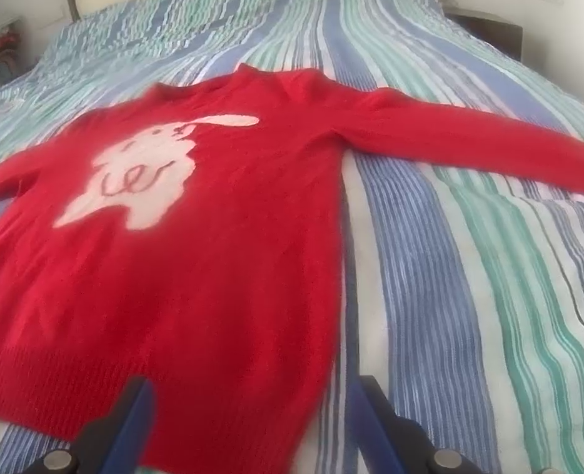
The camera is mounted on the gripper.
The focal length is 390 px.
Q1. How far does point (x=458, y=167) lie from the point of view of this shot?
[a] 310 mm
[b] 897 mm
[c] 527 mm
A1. [a]

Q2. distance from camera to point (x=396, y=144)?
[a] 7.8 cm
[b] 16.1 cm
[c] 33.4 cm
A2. [c]

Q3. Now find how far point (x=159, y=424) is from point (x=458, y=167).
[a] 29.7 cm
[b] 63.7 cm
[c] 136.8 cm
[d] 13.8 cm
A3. [a]

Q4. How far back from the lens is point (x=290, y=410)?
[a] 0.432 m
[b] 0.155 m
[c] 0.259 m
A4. [b]

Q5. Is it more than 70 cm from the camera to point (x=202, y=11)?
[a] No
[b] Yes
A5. [b]

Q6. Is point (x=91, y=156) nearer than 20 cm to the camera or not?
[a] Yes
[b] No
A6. [b]

